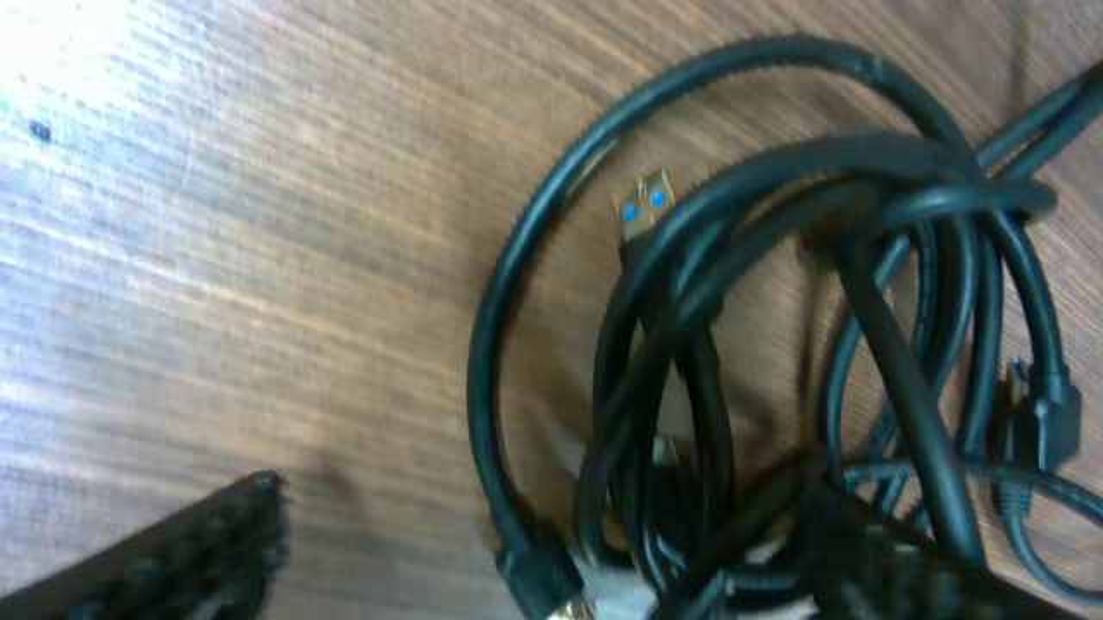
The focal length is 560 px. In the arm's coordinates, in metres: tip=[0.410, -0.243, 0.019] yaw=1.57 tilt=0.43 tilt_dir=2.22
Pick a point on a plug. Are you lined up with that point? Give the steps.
Plug: at (538, 569)
Spot straight below the gripper: (507, 448)
Error right in the picture ≈ 0.006 m
Error up in the picture ≈ -0.028 m
Picture right, in the arm's axes = (cos(yaw), sin(yaw)) = (cos(1.57), sin(1.57)) = (0.001, 1.000)
Picture up, in the arm's axes = (-sin(yaw), cos(yaw)) = (-1.000, 0.001)
Move = error right × picture right + error up × picture up = 0.006 × (0.001, 1.000) + (-0.028) × (-1.000, 0.001) = (0.028, 0.006) m
Goal = tip + move = (0.410, -0.243) + (0.028, 0.006) = (0.438, -0.237) m
Length of the move = √(0.028² + 0.006²) = 0.029 m
Lined up (within 0.02 m)? 0.029 ≥ 0.02, so no
